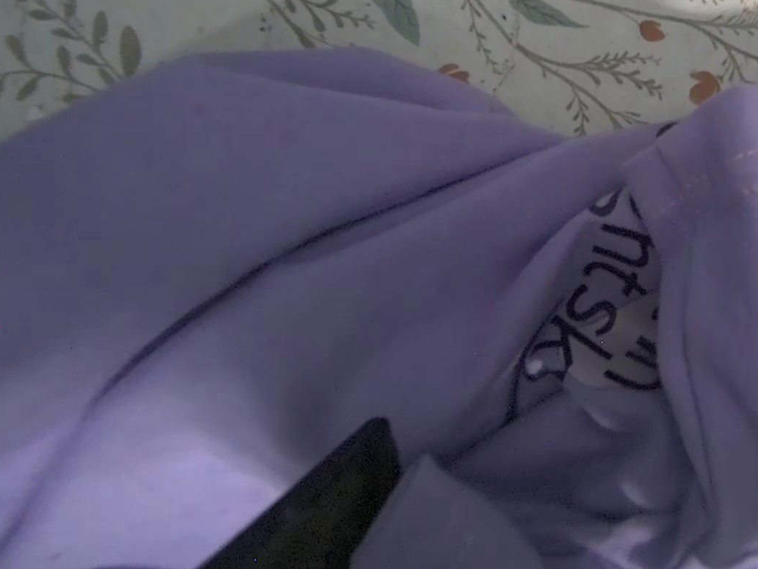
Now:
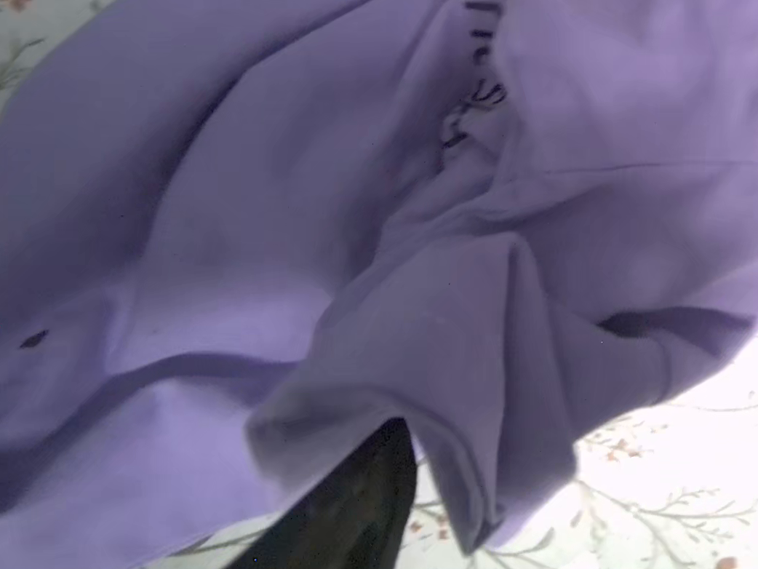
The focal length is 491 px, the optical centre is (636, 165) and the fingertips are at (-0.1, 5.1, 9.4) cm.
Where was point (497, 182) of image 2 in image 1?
[648, 531]
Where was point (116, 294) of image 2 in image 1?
out of view
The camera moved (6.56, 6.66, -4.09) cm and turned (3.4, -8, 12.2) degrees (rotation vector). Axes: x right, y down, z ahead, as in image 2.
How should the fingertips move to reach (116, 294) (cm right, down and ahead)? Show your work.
Same point in image 1: out of view, so can't triangulate
Estimated depth ≈ 17.3 cm
Right of the camera ≈ -18.4 cm
Down from the camera ≈ 4.3 cm
From the fingertips = (right, down, depth) - fingertips = (-18.4, 4.3, 17.3) - (-0.1, 5.1, 9.4) = (-18.3, -0.8, 7.9) cm
Is that point where the fingertips would close? no
